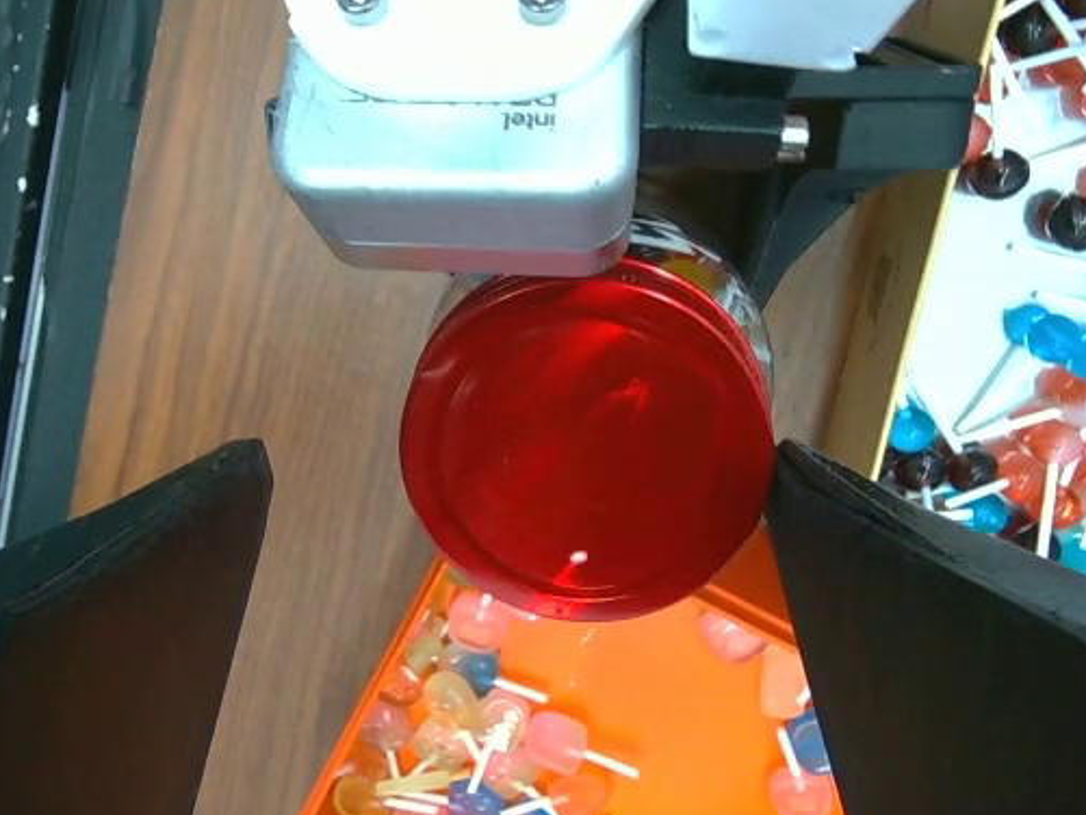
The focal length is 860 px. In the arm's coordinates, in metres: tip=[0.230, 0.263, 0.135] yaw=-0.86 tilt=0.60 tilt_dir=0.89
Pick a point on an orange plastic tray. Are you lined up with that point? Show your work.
Orange plastic tray: pixel (662, 701)
Going straight down, the gripper lands at: (510, 458)
Gap right in the image ≈ 0.038 m
Gap up in the image ≈ -0.143 m
Image right, in the arm's axes = (cos(yaw), sin(yaw)) = (cos(-0.86), sin(-0.86)) = (0.652, -0.758)
Image up, in the arm's axes = (-sin(yaw), cos(yaw)) = (0.758, 0.652)
Move = gap right × image right + gap up × image up = 0.038 × (0.652, -0.758) + (-0.143) × (0.758, 0.652) = (-0.084, -0.122) m
Goal = tip + move = (0.230, 0.263) + (-0.084, -0.122) = (0.146, 0.141) m
Distance to move = √((-0.084)² + (-0.122)²) = 0.148 m
Lined up (within 0.02 m)? 0.148 ≥ 0.02, so no
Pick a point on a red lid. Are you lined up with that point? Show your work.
Red lid: pixel (590, 445)
Going straight down, the gripper lands at: (510, 458)
Gap right in the image ≈ 0.015 m
Gap up in the image ≈ 0.007 m
Image right, in the arm's axes = (cos(yaw), sin(yaw)) = (cos(-0.86), sin(-0.86)) = (0.652, -0.758)
Image up, in the arm's axes = (-sin(yaw), cos(yaw)) = (0.758, 0.652)
Move = gap right × image right + gap up × image up = 0.015 × (0.652, -0.758) + 0.007 × (0.758, 0.652) = (0.015, -0.007) m
Goal = tip + move = (0.230, 0.263) + (0.015, -0.007) = (0.245, 0.256) m
Distance to move = √(0.015² + (-0.007)²) = 0.017 m
Lined up (within 0.02 m)? 0.017 < 0.02, so yes
